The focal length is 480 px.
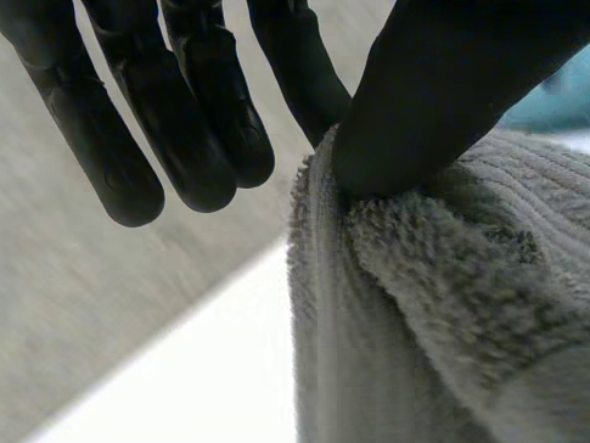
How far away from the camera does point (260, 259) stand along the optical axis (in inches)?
28.62

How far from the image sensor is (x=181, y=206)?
0.685 metres

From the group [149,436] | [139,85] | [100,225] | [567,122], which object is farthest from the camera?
[100,225]

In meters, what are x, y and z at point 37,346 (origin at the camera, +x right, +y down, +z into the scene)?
(-0.339, 0.164, 0.603)

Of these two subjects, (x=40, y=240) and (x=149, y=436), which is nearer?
(x=149, y=436)

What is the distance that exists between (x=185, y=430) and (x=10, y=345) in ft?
1.007

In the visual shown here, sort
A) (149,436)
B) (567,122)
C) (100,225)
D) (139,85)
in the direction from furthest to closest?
(100,225) > (567,122) > (149,436) > (139,85)

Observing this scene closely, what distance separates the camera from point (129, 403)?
21.28 inches

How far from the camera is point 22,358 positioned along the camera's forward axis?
23.43 inches

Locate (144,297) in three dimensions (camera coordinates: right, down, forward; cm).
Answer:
(-21.5, 10.8, 66.6)

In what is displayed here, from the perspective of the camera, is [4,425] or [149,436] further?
[4,425]

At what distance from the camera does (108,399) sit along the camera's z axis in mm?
581

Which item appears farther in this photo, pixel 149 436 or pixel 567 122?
pixel 567 122

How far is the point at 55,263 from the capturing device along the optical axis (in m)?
0.608

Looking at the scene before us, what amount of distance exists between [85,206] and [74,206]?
0.014 m

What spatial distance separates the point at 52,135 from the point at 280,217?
349 mm

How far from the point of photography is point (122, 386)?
1.952 feet

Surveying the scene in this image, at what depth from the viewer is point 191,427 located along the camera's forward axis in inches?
17.12

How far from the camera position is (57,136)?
0.602 m

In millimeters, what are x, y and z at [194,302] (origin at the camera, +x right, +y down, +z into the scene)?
(-150, 120, 701)

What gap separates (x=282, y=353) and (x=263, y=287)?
171mm

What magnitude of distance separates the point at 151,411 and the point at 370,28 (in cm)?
68.5

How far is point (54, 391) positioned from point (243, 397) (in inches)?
13.24
